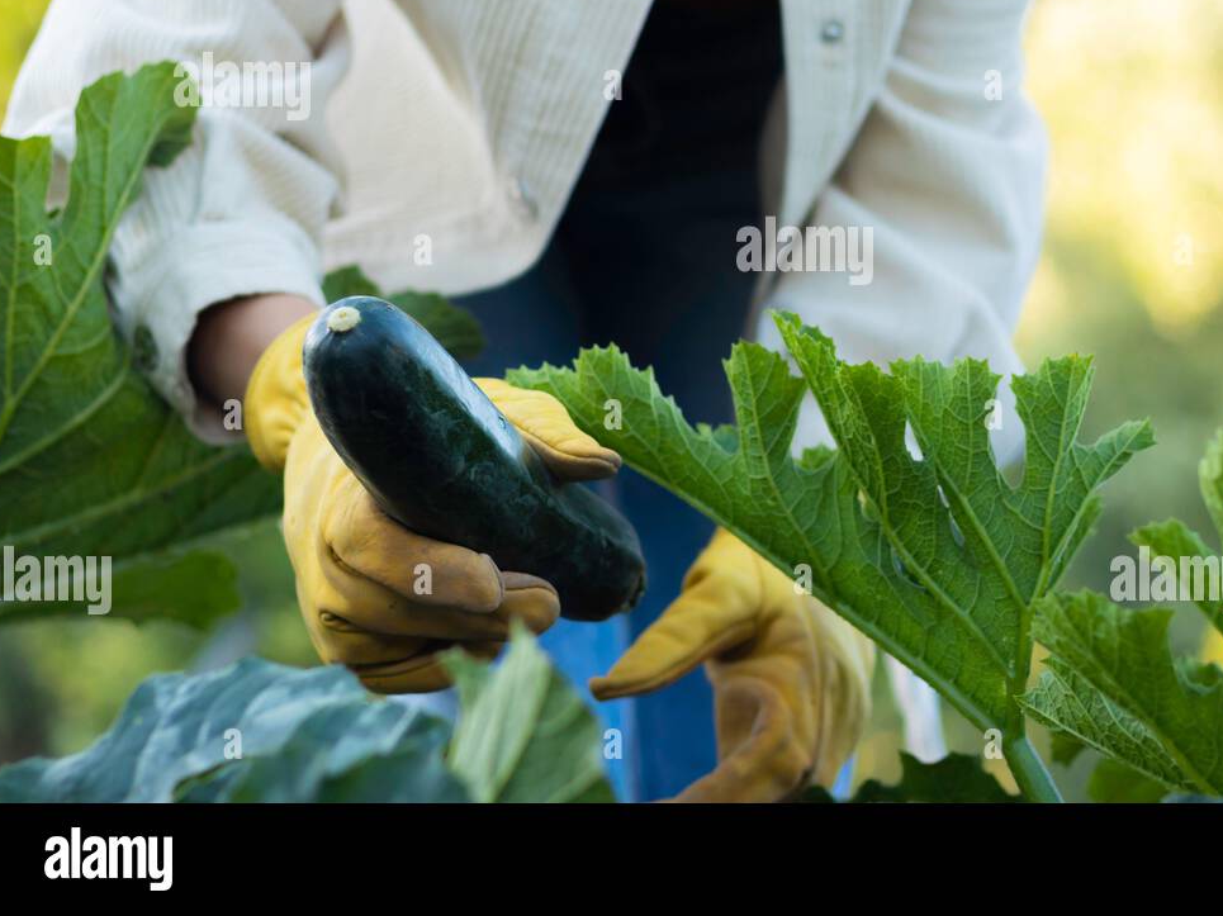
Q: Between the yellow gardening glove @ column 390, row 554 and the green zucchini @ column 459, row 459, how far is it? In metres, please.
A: about 0.10 metres
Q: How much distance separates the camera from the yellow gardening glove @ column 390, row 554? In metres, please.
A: about 1.31 metres
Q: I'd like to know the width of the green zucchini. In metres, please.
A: about 0.06 metres
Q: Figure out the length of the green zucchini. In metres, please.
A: about 0.18 metres
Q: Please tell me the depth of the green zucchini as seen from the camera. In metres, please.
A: about 1.23 metres
